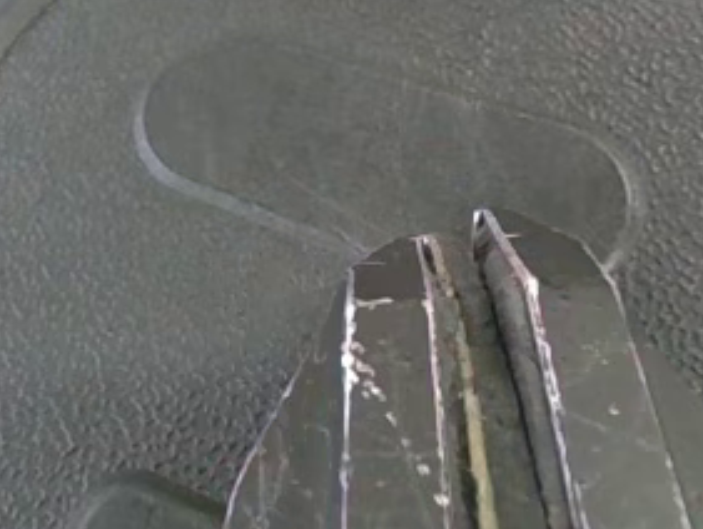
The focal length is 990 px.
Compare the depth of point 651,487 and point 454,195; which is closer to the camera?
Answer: Depth-wise, of point 651,487 and point 454,195, the nearer is point 651,487.
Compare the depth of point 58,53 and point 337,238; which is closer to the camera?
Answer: Depth-wise, of point 58,53 and point 337,238, the nearer is point 337,238.
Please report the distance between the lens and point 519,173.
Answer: The distance between the lens and point 519,173 is 0.118 metres.
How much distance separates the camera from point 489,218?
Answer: Point 489,218 lies at roughly 0.121 metres from the camera.
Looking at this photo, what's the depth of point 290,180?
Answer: Point 290,180 sits 0.117 metres from the camera.
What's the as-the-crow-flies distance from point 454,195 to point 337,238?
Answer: From point 454,195 to point 337,238 it is 0.015 metres.
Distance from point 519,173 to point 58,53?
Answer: Measured point to point, point 58,53 and point 519,173 are 0.065 metres apart.
